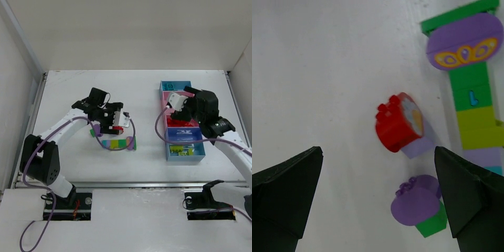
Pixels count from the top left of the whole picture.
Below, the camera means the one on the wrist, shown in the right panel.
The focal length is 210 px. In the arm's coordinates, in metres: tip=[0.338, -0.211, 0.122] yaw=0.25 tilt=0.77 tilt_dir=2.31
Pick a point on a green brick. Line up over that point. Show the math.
Green brick: at (432, 223)
Spot straight below the gripper: (399, 136)
Offset right in the image ≈ 0.029 m
Offset up in the image ≈ -0.104 m
Image right, in the arm's axes = (cos(yaw), sin(yaw)) = (cos(0.25), sin(0.25)) = (0.969, 0.247)
Image up, in the arm's axes = (-sin(yaw), cos(yaw)) = (-0.247, 0.969)
Move = offset right × image right + offset up × image up = 0.029 × (0.969, 0.247) + (-0.104) × (-0.247, 0.969) = (0.054, -0.094) m
Goal = tip + move = (0.338, -0.211) + (0.054, -0.094) = (0.392, -0.305) m
Distance to move = √(0.054² + (-0.094)²) = 0.108 m
Lined up before moving (within 0.02 m)? 0.108 ≥ 0.02, so no
